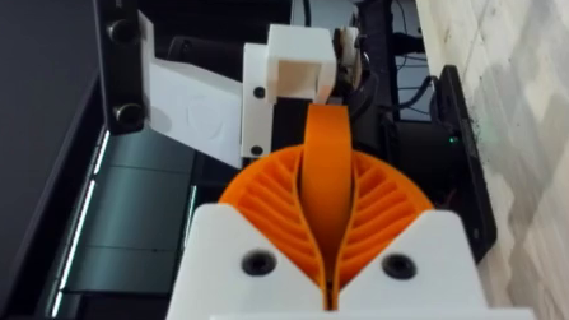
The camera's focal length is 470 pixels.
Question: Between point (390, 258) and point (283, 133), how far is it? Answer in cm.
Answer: Looks like 17 cm.

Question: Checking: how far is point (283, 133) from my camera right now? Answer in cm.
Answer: I'd estimate 28 cm.

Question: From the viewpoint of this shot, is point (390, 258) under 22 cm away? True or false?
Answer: True.

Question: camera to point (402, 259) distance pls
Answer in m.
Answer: 0.11 m or so.

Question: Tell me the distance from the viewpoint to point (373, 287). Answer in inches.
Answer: I'd say 4 in.

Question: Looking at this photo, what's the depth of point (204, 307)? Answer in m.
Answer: Point (204, 307) sits about 0.11 m away.

